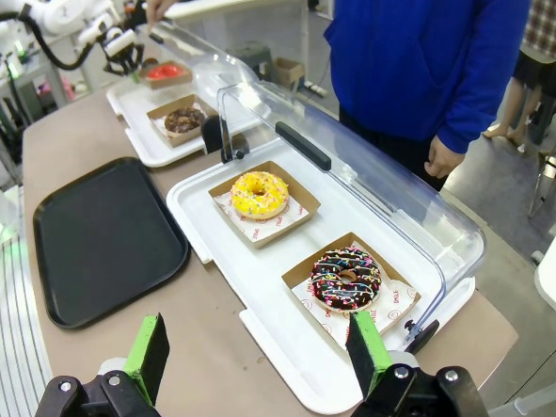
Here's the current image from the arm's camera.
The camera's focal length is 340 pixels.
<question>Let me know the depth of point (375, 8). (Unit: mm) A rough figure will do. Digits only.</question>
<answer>534</answer>
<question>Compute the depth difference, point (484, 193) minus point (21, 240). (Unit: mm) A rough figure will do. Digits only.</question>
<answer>998</answer>
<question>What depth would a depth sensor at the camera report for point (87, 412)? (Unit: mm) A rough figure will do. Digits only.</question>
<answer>77</answer>
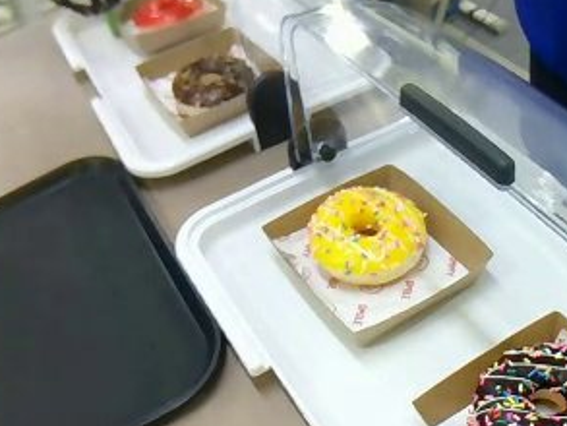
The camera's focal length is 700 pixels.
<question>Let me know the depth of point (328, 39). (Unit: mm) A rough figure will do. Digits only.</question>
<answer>459</answer>
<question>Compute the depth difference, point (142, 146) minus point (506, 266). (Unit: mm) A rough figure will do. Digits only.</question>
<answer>205</answer>
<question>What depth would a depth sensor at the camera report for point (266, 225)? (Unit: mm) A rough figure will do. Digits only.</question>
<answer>579</answer>
